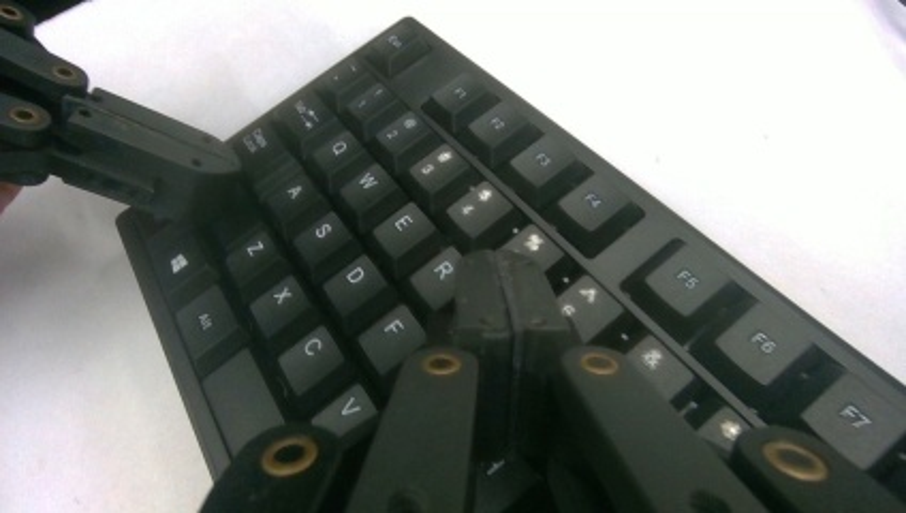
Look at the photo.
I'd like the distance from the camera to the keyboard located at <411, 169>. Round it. 13 centimetres
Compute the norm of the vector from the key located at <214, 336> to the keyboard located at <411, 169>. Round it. 7 centimetres
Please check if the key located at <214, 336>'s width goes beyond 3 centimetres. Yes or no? no
